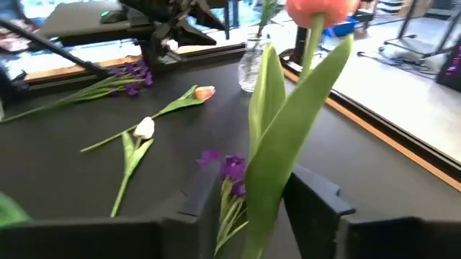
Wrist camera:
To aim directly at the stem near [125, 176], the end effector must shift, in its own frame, down.
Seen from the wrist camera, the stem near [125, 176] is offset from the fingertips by 19 centimeters left.
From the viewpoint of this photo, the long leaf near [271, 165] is 9 centimeters away.
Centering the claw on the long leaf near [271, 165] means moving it 0 centimeters right and 1 centimeter up.
